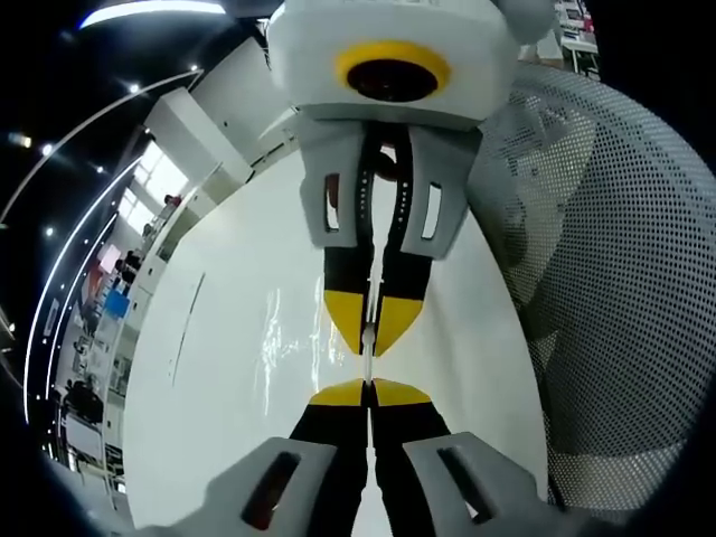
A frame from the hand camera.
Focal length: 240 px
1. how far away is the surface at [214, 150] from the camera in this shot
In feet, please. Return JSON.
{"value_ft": 8.8}
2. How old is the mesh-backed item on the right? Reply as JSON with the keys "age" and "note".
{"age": null, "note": "The photo doesn't show how old it is."}
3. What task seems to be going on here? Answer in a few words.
Two grippers handling a thin, pale object
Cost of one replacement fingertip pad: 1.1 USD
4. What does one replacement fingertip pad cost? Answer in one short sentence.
One replacement fingertip pad costs 1.1 USD.
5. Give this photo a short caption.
Two robot grippers meeting above a white surface
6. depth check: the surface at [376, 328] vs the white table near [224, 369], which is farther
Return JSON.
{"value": "white table near [224, 369]"}
